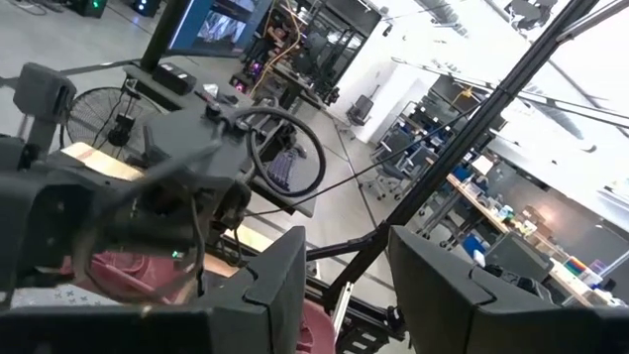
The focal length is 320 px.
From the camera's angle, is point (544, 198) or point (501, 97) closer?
point (501, 97)

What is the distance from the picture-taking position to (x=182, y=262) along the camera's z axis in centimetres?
26.8

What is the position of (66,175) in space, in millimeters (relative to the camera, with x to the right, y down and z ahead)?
(-162, -1, 208)

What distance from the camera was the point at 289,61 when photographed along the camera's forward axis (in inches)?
142.24

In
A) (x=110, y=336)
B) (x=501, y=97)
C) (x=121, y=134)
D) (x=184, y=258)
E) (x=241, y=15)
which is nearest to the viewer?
(x=110, y=336)

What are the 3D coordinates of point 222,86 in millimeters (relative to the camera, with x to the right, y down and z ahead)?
(-405, -396, 1414)

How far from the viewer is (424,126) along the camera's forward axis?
18.282ft

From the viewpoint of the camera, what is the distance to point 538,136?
16.747 feet

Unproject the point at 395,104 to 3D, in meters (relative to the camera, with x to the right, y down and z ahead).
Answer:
(1.442, -1.285, 5.699)

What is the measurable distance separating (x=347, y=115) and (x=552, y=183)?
3.537 meters

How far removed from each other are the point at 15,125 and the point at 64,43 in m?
1.679

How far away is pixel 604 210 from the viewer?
4.697 m

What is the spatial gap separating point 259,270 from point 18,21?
416.6 centimetres

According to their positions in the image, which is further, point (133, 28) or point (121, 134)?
point (133, 28)

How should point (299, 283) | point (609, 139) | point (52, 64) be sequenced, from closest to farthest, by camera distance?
point (299, 283), point (52, 64), point (609, 139)

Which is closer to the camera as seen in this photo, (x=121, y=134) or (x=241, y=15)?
(x=241, y=15)

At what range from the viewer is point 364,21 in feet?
16.892

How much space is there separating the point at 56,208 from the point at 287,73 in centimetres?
350.1

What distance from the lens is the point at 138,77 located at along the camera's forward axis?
1.071m

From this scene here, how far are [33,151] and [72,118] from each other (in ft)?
6.574

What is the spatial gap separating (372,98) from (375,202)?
1.991 m

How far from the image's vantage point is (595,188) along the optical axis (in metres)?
4.746

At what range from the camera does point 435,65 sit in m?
5.358
